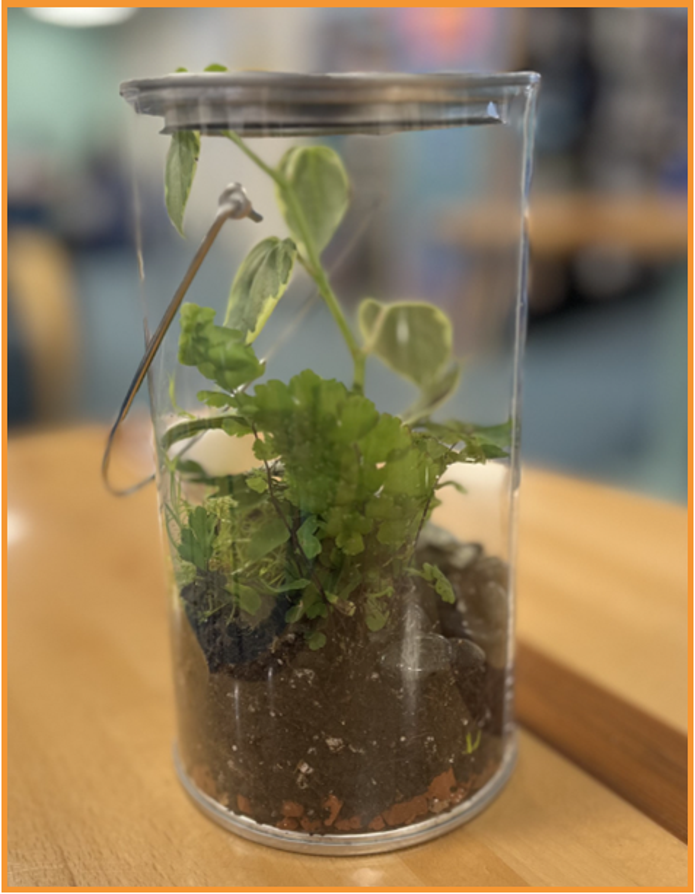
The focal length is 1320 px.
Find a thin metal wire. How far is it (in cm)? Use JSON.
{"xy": [225, 213], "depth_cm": 32.1}
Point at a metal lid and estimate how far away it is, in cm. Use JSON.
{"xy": [325, 101], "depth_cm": 29.9}
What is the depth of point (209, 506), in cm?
33.2
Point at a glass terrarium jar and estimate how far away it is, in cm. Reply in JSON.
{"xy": [343, 441], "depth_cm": 31.0}
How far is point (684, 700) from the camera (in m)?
0.406
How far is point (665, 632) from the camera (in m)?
0.451
